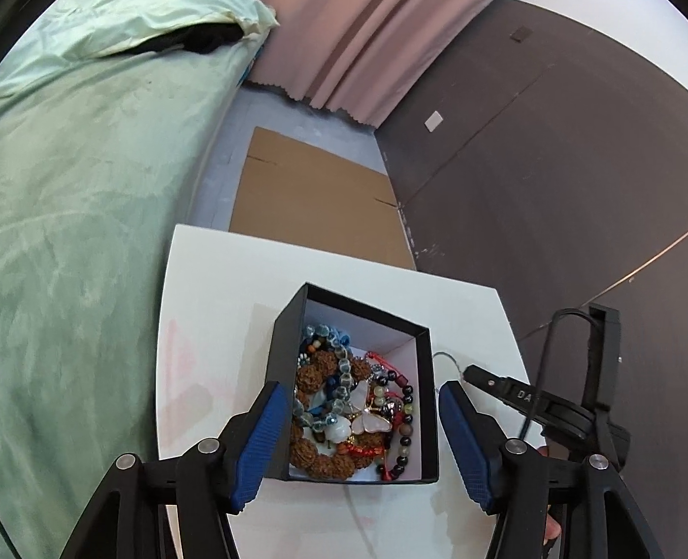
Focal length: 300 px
Query: How far back from the lens is pixel [532, 392]? (in inches) Number only.
Result: 6.9
Query: How far back from the lens is pixel [271, 69]? (in inches) Number only.
Result: 46.8
Query: How far back from the lens is pixel [537, 139]? (in inches) Number only.
Result: 28.9
Query: How far back from the lens is pixel [585, 348]? (in inches) Number only.
Result: 20.8
Query: How far back from the lens is pixel [491, 284]? (in inches) Number only.
Result: 32.3
